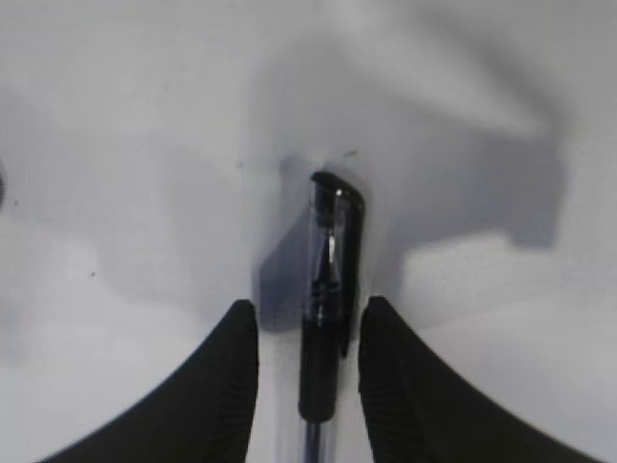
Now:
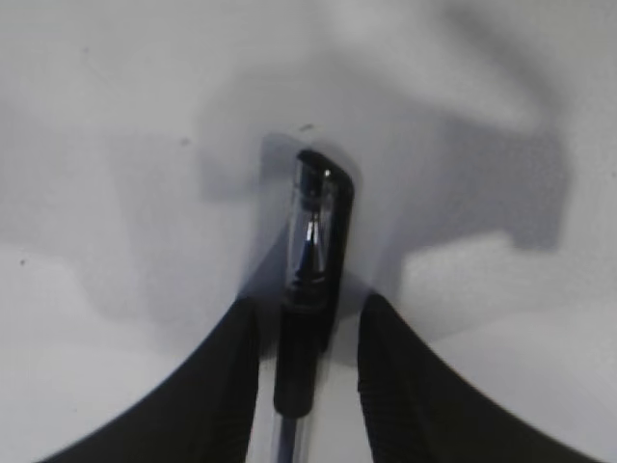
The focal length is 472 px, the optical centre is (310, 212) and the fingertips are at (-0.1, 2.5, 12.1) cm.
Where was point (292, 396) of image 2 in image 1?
[315, 402]
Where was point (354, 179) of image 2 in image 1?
[364, 195]
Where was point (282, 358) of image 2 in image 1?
[305, 364]
